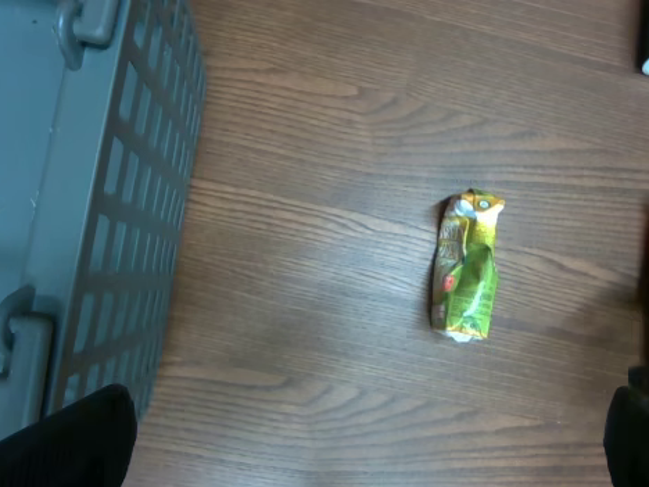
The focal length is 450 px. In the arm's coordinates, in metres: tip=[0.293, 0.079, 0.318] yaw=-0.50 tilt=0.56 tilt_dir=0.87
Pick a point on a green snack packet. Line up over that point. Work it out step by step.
Green snack packet: pixel (465, 272)
Spot straight below the gripper: (318, 320)
Gap right in the image ≈ 0.125 m
Gap up in the image ≈ 0.044 m
Image right, in the arm's axes = (cos(yaw), sin(yaw)) = (cos(-0.50), sin(-0.50)) = (0.878, -0.479)
Image up, in the arm's axes = (-sin(yaw), cos(yaw)) = (0.479, 0.878)
Move = gap right × image right + gap up × image up = 0.125 × (0.878, -0.479) + 0.044 × (0.479, 0.878) = (0.131, -0.021) m
Goal = tip + move = (0.293, 0.079) + (0.131, -0.021) = (0.424, 0.058) m
Length of the move = √(0.131² + (-0.021)²) = 0.133 m
Already lined up (within 0.02 m)? 0.133 ≥ 0.02, so no
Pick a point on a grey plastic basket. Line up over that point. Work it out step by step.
Grey plastic basket: pixel (61, 111)
Spot straight below the gripper: (318, 320)
Gap right in the image ≈ -0.111 m
Gap up in the image ≈ 0.094 m
Image right, in the arm's axes = (cos(yaw), sin(yaw)) = (cos(-0.50), sin(-0.50)) = (0.878, -0.479)
Image up, in the arm's axes = (-sin(yaw), cos(yaw)) = (0.479, 0.878)
Move = gap right × image right + gap up × image up = -0.111 × (0.878, -0.479) + 0.094 × (0.479, 0.878) = (-0.052, 0.136) m
Goal = tip + move = (0.293, 0.079) + (-0.052, 0.136) = (0.241, 0.215) m
Length of the move = √((-0.052)² + 0.136²) = 0.146 m
Already lined up (within 0.02 m)? 0.146 ≥ 0.02, so no
